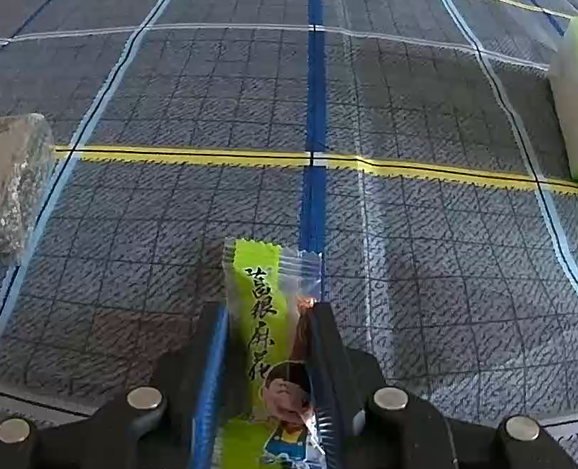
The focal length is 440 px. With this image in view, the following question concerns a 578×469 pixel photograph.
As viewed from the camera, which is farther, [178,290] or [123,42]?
[123,42]

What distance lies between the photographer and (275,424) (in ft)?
0.334

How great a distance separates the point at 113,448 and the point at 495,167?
178mm

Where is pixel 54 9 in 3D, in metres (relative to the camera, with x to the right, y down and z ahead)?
(-0.175, -0.167, 0.261)

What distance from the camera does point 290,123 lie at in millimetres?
186

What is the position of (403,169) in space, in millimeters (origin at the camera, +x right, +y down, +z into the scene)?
(47, -26, 173)

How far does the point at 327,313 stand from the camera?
4.36 inches

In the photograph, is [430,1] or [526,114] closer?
[526,114]

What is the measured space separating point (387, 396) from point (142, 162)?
0.134m

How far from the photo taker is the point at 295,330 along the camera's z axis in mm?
115

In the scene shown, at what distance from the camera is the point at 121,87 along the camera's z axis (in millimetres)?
200

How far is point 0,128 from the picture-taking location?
0.143m

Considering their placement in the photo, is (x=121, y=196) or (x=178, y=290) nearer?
(x=178, y=290)

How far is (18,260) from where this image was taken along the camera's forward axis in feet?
0.437

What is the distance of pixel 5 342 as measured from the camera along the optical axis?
12.0 centimetres

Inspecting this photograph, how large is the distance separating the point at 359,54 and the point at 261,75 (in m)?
0.059

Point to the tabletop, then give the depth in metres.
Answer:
[415, 277], 0.143 metres

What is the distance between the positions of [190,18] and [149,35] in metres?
0.031

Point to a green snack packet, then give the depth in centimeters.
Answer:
(265, 348), 11.1 centimeters
